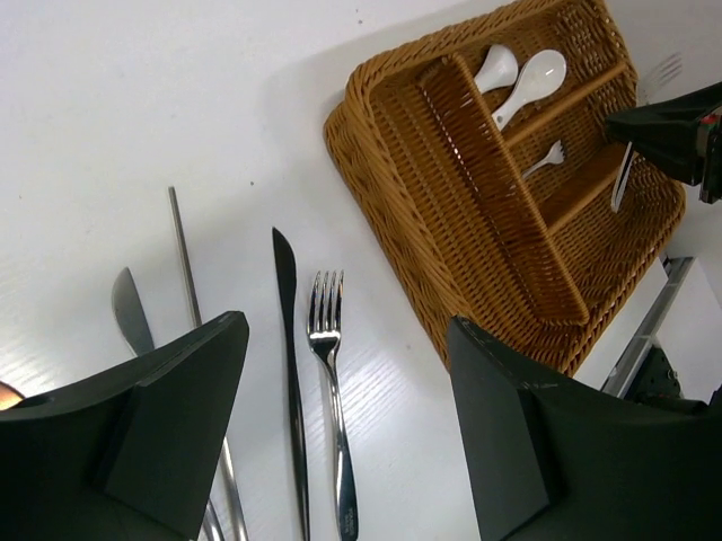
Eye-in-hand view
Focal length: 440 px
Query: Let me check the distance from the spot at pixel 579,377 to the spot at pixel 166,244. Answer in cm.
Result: 42.3 centimeters
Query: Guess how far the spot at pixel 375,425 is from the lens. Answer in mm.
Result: 330 millimeters
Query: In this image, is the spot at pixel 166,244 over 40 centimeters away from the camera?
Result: No
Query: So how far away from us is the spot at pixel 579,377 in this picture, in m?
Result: 0.469 meters
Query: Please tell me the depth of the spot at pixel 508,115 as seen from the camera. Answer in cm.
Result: 42.5 centimeters
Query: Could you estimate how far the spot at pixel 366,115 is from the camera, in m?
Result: 0.285 meters
